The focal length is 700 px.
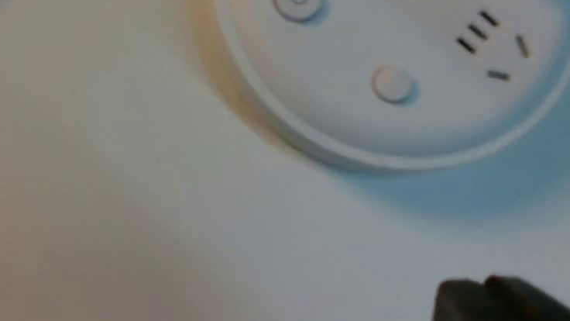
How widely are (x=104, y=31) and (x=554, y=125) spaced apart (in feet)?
0.574

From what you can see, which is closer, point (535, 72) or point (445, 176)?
point (535, 72)

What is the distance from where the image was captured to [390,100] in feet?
0.783

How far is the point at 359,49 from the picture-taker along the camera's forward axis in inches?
9.45

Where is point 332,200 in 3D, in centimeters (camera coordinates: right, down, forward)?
(1.8, 1.5, 26.3)

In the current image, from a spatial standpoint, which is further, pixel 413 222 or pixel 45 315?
pixel 413 222

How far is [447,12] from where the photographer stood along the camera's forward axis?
0.808 ft

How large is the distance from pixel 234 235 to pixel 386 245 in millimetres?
57

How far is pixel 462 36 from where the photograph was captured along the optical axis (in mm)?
246

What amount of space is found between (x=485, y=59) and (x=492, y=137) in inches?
1.06

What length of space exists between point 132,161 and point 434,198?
0.372 ft

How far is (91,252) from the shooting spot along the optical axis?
247mm

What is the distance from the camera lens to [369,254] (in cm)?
26.4

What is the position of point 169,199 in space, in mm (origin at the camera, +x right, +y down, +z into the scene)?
(-42, 14, 253)

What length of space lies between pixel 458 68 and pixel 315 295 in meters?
0.095

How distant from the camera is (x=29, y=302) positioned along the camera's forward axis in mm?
243

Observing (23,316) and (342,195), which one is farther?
(342,195)

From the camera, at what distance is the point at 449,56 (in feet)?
0.802

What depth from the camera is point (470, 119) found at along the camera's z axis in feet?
0.800

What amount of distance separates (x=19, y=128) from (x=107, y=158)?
0.109 feet

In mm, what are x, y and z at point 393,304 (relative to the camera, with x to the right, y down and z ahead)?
(40, 53, 263)
